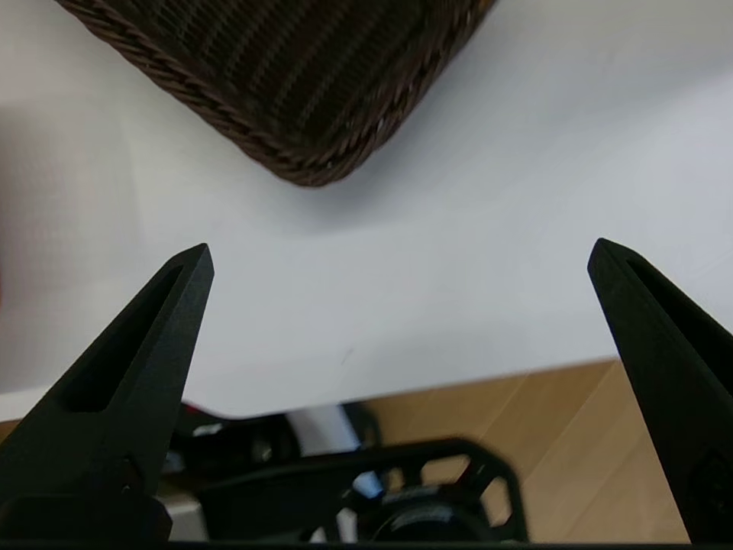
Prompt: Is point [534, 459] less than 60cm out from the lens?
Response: no

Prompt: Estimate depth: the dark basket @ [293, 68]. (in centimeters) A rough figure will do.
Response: 37

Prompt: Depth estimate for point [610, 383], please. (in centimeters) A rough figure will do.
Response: 111

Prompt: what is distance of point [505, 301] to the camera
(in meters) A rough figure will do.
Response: 0.40

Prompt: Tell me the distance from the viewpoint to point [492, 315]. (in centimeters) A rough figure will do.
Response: 40

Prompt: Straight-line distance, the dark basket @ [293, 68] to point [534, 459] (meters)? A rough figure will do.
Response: 1.03

